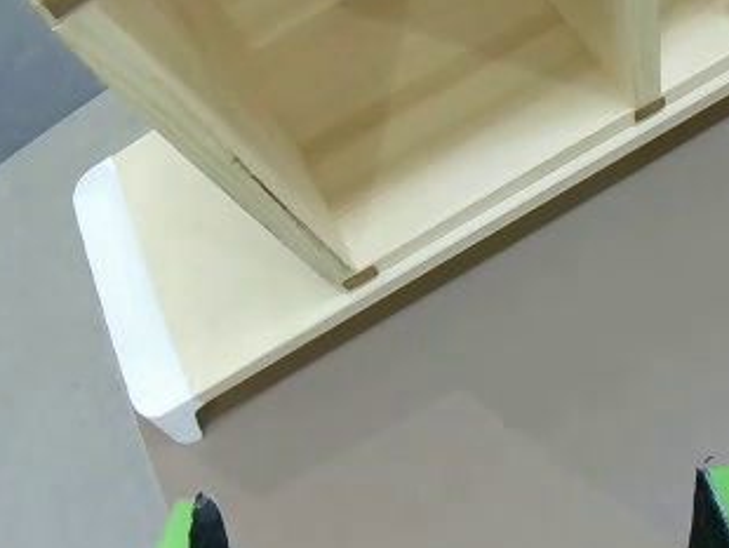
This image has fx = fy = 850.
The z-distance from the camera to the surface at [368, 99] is 51.0 centimeters.
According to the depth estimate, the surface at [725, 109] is 50.1 centimeters from the camera.
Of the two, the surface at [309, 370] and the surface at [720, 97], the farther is the surface at [309, 370].
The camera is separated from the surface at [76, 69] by 201.5 centimeters.
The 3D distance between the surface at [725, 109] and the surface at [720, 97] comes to 4.7 centimeters.
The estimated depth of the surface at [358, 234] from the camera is 48.3 centimeters.
